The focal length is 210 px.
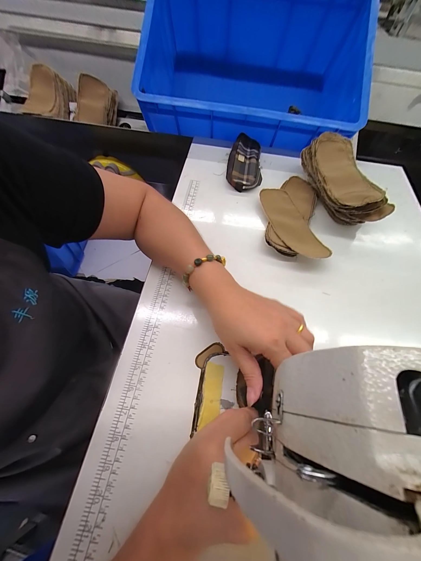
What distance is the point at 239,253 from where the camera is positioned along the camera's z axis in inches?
14.69

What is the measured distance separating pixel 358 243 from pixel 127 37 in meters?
0.929

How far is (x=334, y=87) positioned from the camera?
1.955 ft

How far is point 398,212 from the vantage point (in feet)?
1.503

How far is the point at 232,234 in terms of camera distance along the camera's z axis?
0.391 metres

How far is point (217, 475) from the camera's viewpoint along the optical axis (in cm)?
13.0

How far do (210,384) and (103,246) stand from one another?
69.4 centimetres

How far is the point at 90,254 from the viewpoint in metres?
0.759

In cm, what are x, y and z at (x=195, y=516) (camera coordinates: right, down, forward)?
(-1.2, 19.0, 16.7)

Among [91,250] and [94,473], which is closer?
[94,473]

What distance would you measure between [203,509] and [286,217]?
1.380ft

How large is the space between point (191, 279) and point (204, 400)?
0.507 feet

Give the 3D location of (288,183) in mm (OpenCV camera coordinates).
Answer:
(166, -206, 439)

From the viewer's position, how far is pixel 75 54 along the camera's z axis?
65.0 cm

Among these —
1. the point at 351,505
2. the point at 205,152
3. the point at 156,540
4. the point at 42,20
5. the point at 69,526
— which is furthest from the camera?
the point at 42,20

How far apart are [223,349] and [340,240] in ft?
1.021

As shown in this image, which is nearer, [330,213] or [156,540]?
[156,540]

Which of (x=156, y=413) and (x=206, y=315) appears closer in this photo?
(x=156, y=413)

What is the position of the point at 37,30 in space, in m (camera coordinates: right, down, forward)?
(-0.551, -0.796, 0.661)

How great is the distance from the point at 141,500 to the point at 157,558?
0.061 metres

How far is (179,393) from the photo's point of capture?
0.862 ft

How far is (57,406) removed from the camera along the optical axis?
0.352 metres

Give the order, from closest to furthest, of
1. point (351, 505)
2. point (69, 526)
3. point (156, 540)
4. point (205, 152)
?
point (351, 505), point (156, 540), point (69, 526), point (205, 152)
